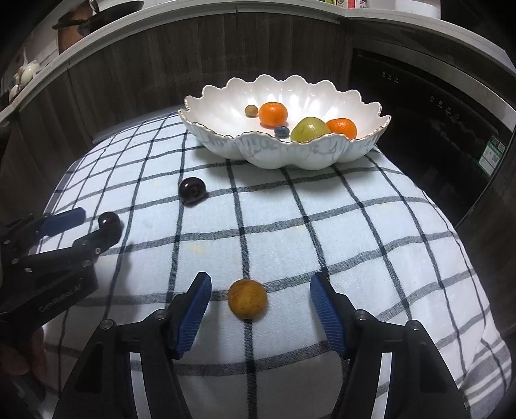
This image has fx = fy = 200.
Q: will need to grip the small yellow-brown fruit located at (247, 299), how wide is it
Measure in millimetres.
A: Looks like 25 millimetres.
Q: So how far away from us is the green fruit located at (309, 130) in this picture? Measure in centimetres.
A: 19.6 centimetres from the camera.
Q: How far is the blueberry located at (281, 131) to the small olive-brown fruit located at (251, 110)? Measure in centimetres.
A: Estimated: 9.3 centimetres.
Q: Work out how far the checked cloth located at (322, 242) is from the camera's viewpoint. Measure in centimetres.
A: 16.2 centimetres or so.
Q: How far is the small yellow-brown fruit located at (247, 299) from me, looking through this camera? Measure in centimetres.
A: It's about 11.2 centimetres away.
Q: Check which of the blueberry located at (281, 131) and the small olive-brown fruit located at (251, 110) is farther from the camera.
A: The small olive-brown fruit is the farther one.
